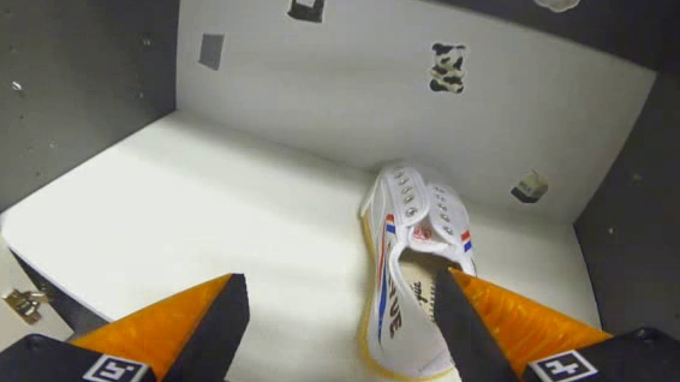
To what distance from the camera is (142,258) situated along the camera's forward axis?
0.813 ft

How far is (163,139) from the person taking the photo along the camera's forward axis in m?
0.374

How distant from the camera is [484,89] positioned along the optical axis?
0.310 meters

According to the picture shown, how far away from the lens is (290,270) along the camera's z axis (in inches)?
10.70

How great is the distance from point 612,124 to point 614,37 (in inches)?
3.62

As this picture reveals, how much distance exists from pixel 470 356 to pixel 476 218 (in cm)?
26.9

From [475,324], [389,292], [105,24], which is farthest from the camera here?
[105,24]

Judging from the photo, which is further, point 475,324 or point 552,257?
point 552,257

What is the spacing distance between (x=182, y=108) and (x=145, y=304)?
0.295m

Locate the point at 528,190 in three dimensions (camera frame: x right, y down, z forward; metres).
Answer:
(0.190, 0.008, 0.358)

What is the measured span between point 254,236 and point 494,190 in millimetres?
238

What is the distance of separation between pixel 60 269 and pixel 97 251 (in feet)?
0.116

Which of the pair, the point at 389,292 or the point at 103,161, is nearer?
the point at 389,292

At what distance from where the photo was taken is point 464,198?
386 millimetres

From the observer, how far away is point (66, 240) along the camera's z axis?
237 mm

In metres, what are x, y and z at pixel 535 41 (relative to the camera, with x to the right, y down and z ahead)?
(0.167, -0.133, 0.268)

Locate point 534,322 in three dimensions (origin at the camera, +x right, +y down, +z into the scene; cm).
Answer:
(6.1, 5.2, 10.6)

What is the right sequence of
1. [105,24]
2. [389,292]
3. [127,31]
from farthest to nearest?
[127,31]
[105,24]
[389,292]

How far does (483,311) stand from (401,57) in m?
0.265

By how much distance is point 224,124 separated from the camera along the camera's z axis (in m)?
0.421

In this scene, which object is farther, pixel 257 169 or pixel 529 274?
pixel 257 169

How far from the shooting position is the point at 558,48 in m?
0.266

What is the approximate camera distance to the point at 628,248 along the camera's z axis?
0.817ft
